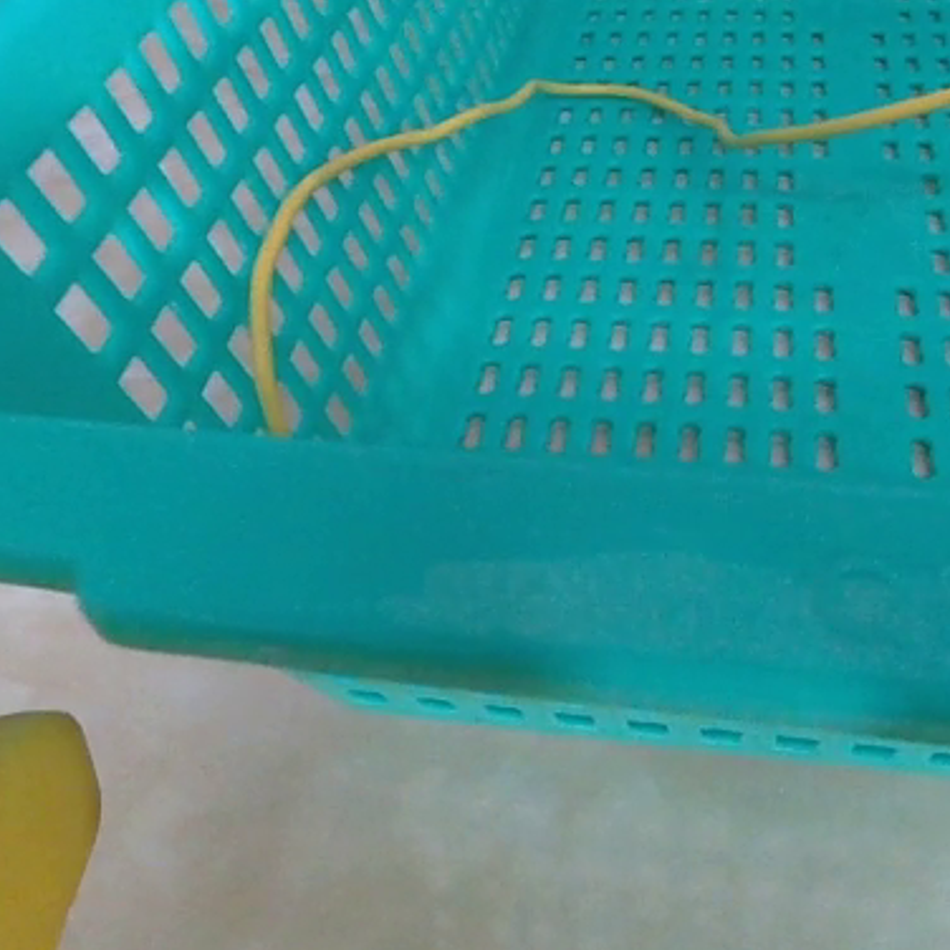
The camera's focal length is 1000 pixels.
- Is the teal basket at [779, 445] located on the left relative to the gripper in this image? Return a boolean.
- False
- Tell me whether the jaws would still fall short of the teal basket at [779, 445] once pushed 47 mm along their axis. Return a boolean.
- True
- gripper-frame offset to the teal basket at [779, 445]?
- 39 mm right, 22 mm down, 108 mm forward
